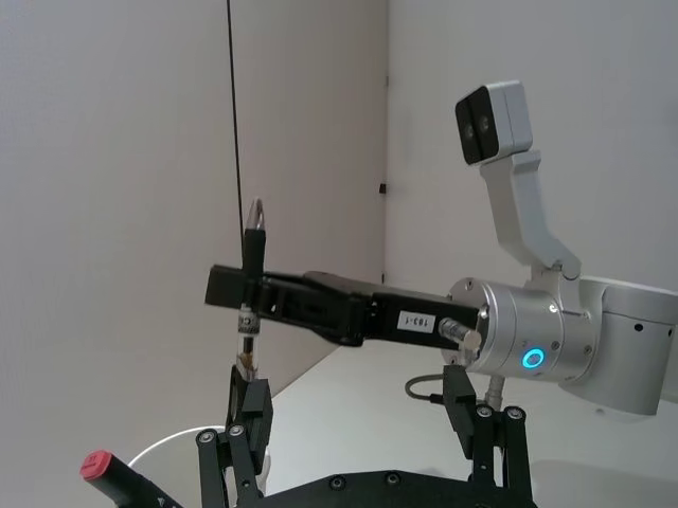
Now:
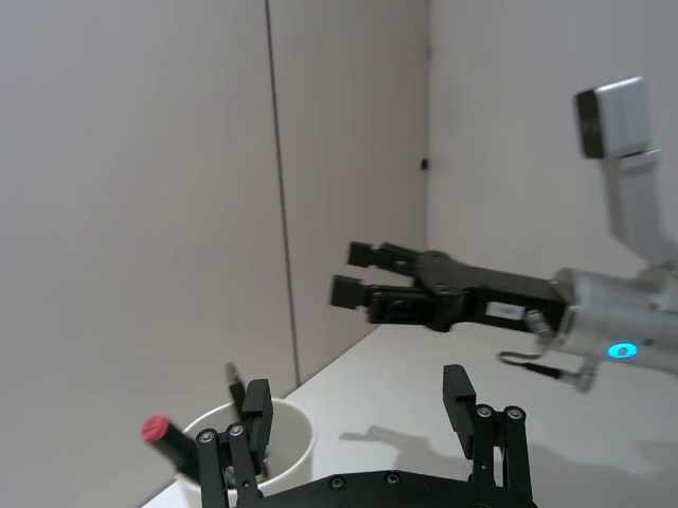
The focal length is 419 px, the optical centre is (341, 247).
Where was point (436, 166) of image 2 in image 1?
[394, 191]
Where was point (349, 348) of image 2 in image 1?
[305, 372]
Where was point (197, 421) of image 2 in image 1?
[143, 454]
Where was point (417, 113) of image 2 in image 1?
[376, 140]
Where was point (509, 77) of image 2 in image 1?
hidden
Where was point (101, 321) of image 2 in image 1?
[41, 348]
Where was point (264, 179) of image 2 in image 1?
[222, 201]
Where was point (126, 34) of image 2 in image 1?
[82, 52]
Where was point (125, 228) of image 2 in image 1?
[72, 249]
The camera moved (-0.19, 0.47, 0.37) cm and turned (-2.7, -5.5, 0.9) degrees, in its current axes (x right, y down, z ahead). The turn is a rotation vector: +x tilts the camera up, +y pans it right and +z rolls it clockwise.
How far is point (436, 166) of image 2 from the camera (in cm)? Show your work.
Match in image 1: (394, 191)
Lens distortion: small
Corrected for the turn = (394, 191) rotated by (2.7, 5.5, -0.9) degrees = (435, 168)
Parallax in y = 168 - 166 = 2 px, too small to triangulate
Depth by eye ≈ 76.2 cm
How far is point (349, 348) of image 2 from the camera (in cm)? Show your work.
Match in image 1: (305, 372)
Lens distortion: small
Corrected for the turn = (305, 372) rotated by (2.7, 5.5, -0.9) degrees = (347, 351)
Parallax in y = 351 - 348 = 3 px, too small to triangulate
Depth by eye ≈ 62.3 cm
